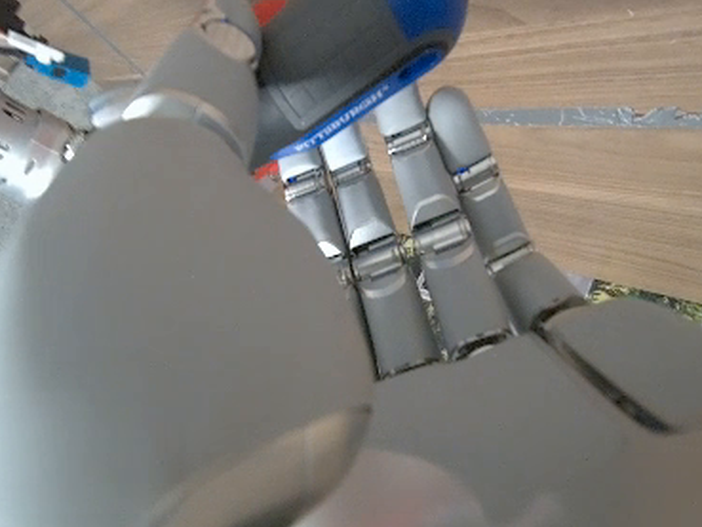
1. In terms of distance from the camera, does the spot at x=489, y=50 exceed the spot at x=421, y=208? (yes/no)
yes
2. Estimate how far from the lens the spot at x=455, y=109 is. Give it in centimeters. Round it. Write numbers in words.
thirteen centimetres
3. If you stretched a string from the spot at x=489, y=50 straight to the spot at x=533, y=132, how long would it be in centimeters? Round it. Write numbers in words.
eight centimetres
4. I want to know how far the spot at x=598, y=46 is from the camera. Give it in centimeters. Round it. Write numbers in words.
twenty-six centimetres
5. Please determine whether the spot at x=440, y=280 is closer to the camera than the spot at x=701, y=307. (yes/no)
yes
